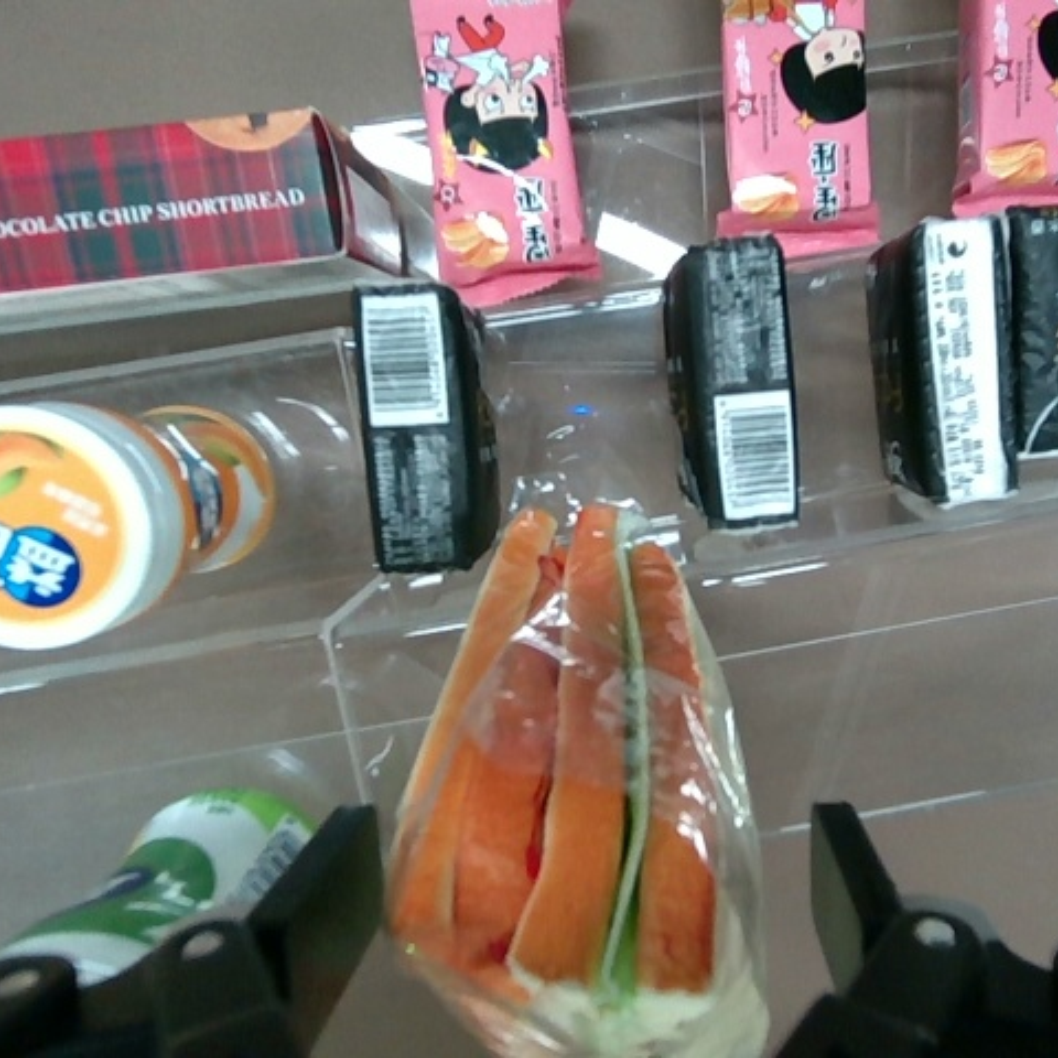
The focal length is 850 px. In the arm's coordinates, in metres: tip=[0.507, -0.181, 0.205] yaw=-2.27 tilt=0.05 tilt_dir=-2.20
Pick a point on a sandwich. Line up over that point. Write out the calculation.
Sandwich: pixel (580, 794)
Spot straight below the gripper: (602, 821)
Gap right in the picture: about -0.003 m
Gap up in the picture: about 0.013 m
Picture right, in the arm's axes = (cos(yaw), sin(yaw)) = (cos(-2.27), sin(-2.27)) = (-0.644, -0.765)
Picture up, in the arm's axes = (-sin(yaw), cos(yaw)) = (0.765, -0.644)
Move = gap right * picture right + gap up * picture up = -0.003 * (-0.644, -0.765) + 0.013 * (0.765, -0.644) = (0.012, -0.006) m
Target = tip + move = (0.507, -0.181) + (0.012, -0.006) = (0.519, -0.187) m
Length of the move = sqrt(0.012^2 + (-0.006)^2) = 0.013 m
Already lined up (within 0.02 m)? 0.013 < 0.02, so yes
